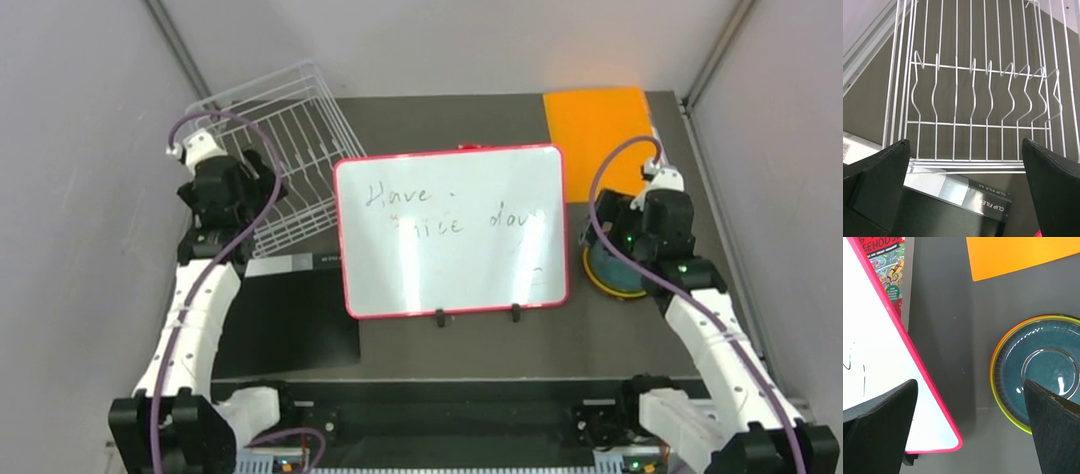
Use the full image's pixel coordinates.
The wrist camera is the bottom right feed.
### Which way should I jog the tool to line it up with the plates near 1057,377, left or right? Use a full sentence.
Relative to the gripper, the plates near 1057,377 is on the right.

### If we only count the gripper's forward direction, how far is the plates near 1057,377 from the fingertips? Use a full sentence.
Measured along the approach axis, the fingertips are short of the plates near 1057,377 by 2.3 inches.

